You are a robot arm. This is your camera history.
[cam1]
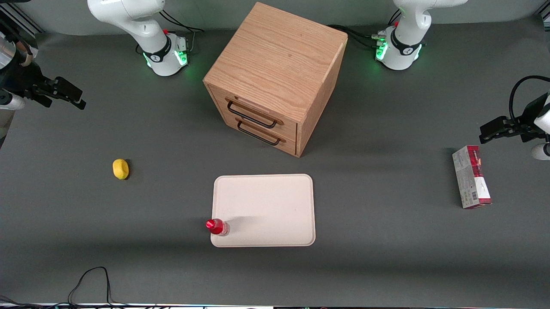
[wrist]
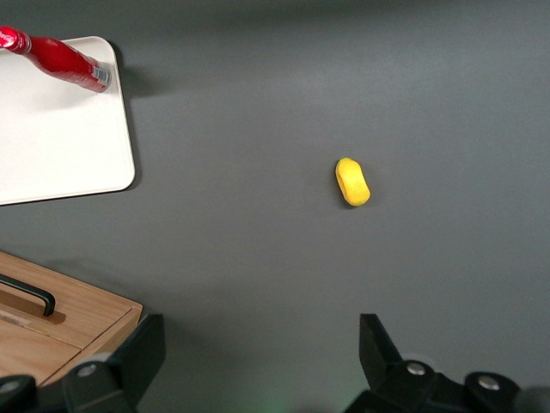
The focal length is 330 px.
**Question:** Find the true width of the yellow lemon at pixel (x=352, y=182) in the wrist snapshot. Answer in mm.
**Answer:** 45

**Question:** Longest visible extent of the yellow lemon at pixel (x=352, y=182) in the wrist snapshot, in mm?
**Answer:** 88

